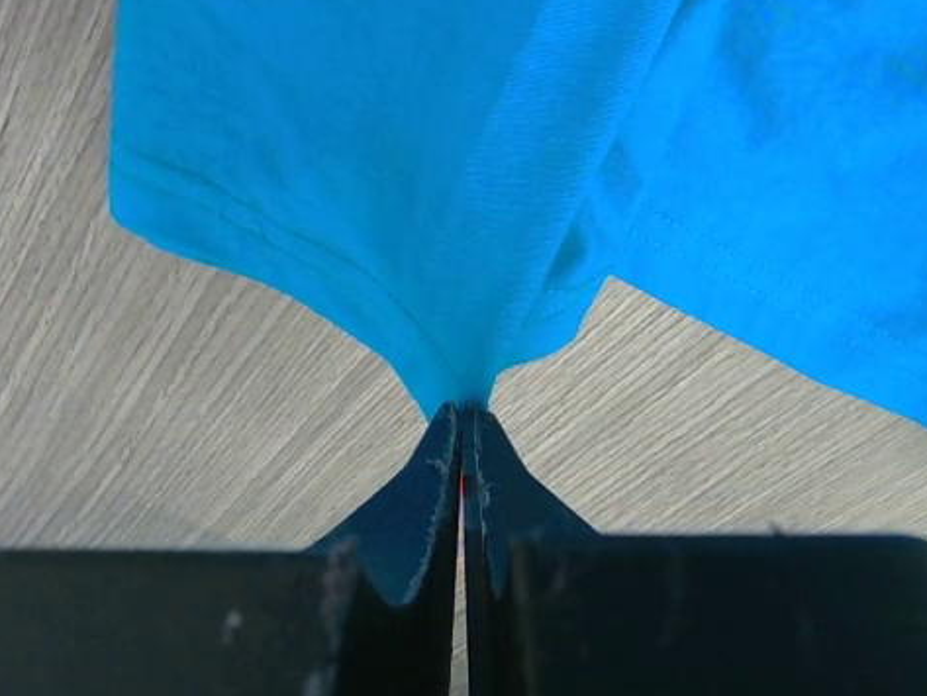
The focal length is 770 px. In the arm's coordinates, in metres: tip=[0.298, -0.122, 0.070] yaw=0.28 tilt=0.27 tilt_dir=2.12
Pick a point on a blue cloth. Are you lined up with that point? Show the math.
Blue cloth: pixel (436, 91)
Where the gripper would land: (469, 396)
Offset right in the picture ≈ -0.008 m
Offset up in the picture ≈ 0.051 m
Picture right, in the arm's axes = (cos(yaw), sin(yaw)) = (cos(0.28), sin(0.28)) = (0.961, 0.276)
Picture up, in the arm's axes = (-sin(yaw), cos(yaw)) = (-0.276, 0.961)
Move = offset right · picture right + offset up · picture up = -0.008 · (0.961, 0.276) + 0.051 · (-0.276, 0.961) = (-0.022, 0.047) m
New position = tip + move = (0.298, -0.122) + (-0.022, 0.047) = (0.276, -0.075) m
Length of the move = √((-0.022)² + 0.047²) = 0.052 m
Lined up (within 0.02 m)? 0.052 ≥ 0.02, so no
